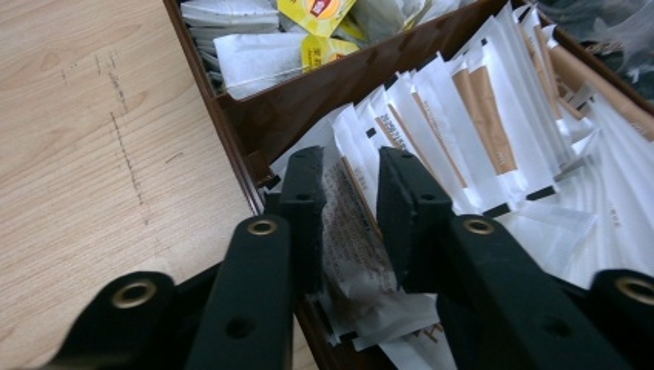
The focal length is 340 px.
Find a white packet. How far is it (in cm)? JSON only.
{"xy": [259, 57], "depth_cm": 13.5}
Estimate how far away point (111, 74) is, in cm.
19.7
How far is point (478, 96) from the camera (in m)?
0.12
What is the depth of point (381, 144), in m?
0.12
